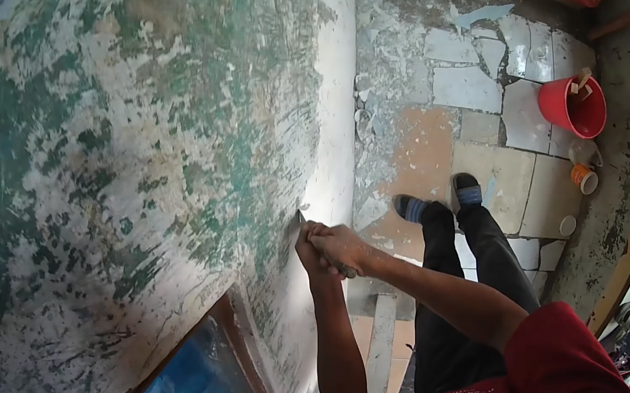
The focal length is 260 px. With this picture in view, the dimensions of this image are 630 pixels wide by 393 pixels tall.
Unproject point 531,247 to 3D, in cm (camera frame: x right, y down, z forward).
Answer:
(110.7, 25.3, 97.2)

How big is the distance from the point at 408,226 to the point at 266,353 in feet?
2.93

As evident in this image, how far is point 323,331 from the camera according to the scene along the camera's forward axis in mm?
402

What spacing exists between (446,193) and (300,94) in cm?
83.3

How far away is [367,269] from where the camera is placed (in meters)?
0.36

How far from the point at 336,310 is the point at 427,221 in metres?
0.73

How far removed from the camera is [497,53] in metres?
0.77

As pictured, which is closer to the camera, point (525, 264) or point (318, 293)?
point (318, 293)

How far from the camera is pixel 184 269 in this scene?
0.776 ft

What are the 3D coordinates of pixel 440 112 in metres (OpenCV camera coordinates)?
(0.510, -0.355, 0.942)

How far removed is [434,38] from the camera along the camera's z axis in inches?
33.25

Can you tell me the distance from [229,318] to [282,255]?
0.545 feet

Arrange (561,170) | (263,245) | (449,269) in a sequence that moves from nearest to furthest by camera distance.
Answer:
(263,245), (449,269), (561,170)

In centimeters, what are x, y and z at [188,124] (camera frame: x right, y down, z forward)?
(-12.7, -7.2, 23.0)

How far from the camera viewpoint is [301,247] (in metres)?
0.46

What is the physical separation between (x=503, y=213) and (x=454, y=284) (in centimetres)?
96.6

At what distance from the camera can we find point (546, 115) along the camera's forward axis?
77.0 cm

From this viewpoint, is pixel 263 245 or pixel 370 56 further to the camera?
pixel 370 56

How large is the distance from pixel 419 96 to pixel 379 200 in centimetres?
49.1

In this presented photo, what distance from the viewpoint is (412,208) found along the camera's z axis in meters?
1.05

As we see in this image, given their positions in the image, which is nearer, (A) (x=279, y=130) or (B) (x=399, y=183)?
(A) (x=279, y=130)

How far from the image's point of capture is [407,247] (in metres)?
1.19

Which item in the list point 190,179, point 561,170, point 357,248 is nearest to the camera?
point 190,179
